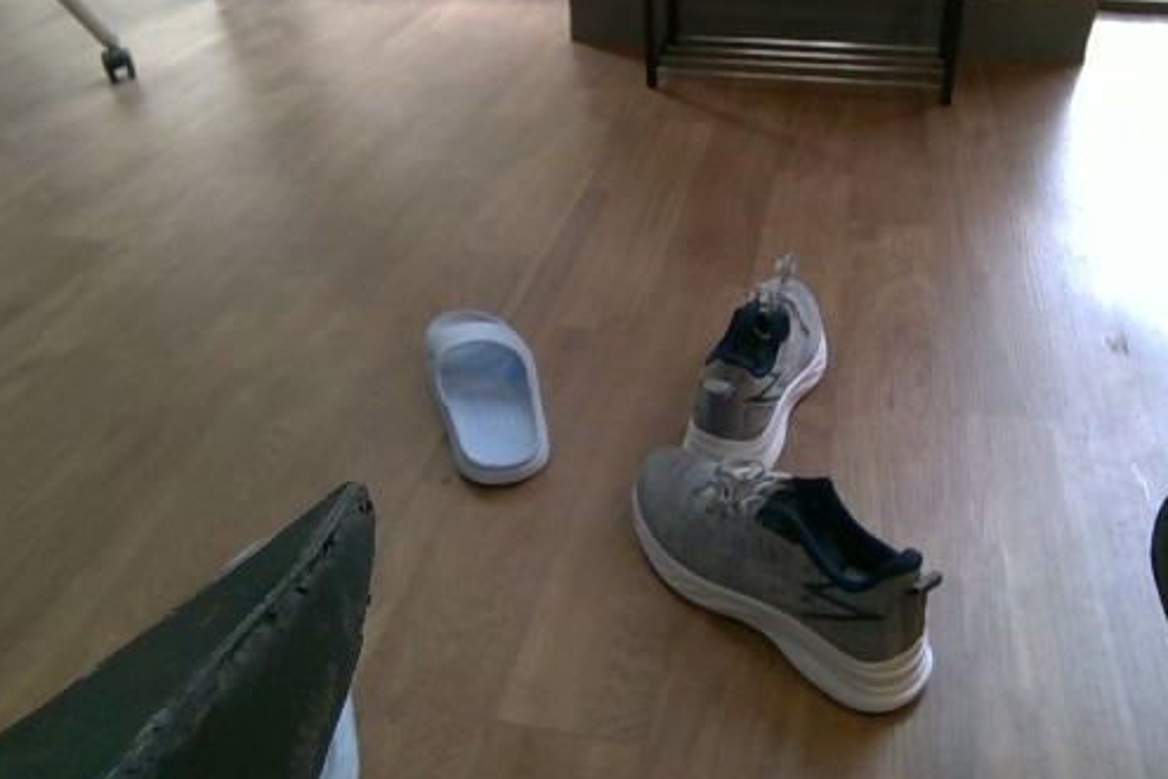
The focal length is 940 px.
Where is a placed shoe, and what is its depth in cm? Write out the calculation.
Position in the image: (758, 546)
Opposite edges: (645, 463), (930, 656)
Span in the image = √((930 − 645)² + (656 − 463)²) = 344 px
True span ≈ 24.8 cm
Depth = focal length × true span / span in the image = 940 × 24.8 / 344 = 67.8 cm
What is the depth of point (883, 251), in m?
1.114
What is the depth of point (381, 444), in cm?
83.3
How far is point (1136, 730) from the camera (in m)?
0.607
